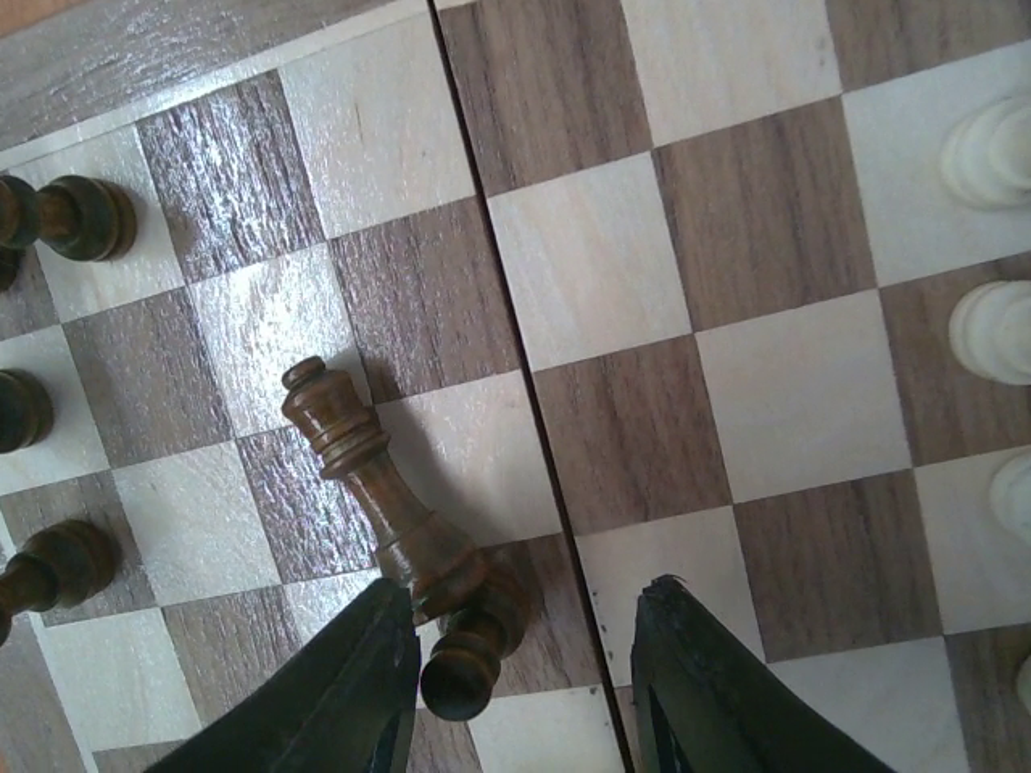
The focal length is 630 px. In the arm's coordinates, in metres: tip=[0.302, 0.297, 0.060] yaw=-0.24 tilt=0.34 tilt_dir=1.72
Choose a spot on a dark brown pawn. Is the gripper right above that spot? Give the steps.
Dark brown pawn: pixel (66, 562)
Spot straight below the gripper: (539, 555)
Gap right in the picture ≈ -0.093 m
Gap up in the picture ≈ -0.004 m
Picture right, in the arm's axes = (cos(yaw), sin(yaw)) = (cos(-0.24), sin(-0.24)) = (0.971, -0.238)
Picture up, in the arm's axes = (-sin(yaw), cos(yaw)) = (0.238, 0.971)
Move = gap right * picture right + gap up * picture up = -0.093 * (0.971, -0.238) + (-0.004) * (0.238, 0.971) = (-0.091, 0.018) m
Target = tip + move = (0.302, 0.297) + (-0.091, 0.018) = (0.211, 0.315) m
Length of the move = sqrt((-0.091)^2 + 0.018^2) = 0.093 m
Lined up (within 0.02 m)? 0.093 >= 0.02, so no
